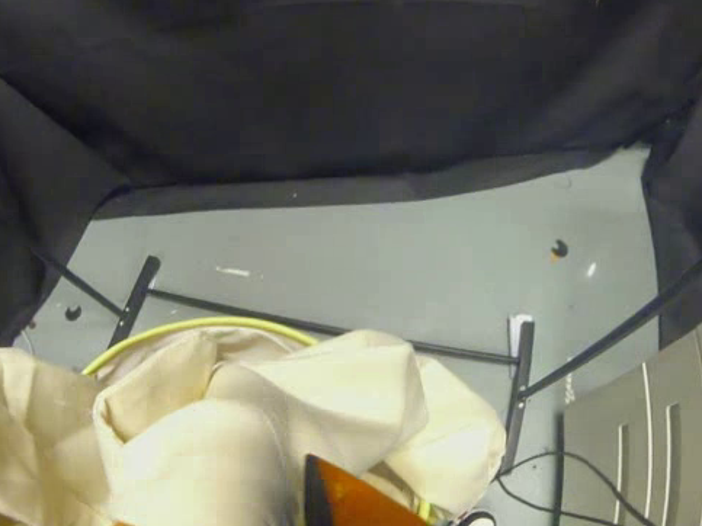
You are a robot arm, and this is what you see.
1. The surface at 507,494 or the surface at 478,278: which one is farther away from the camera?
That's the surface at 478,278.
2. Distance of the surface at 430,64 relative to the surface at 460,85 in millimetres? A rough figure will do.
Close to 81 millimeters.
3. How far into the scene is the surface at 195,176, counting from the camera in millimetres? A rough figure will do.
1066 millimeters from the camera.
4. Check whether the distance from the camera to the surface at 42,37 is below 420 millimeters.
no
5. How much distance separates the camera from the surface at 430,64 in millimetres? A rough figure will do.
Somewhere near 815 millimeters.
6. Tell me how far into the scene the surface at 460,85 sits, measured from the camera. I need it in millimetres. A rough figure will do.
The surface at 460,85 sits about 857 millimeters away.
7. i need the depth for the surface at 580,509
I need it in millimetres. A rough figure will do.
Roughly 573 millimeters from the viewpoint.
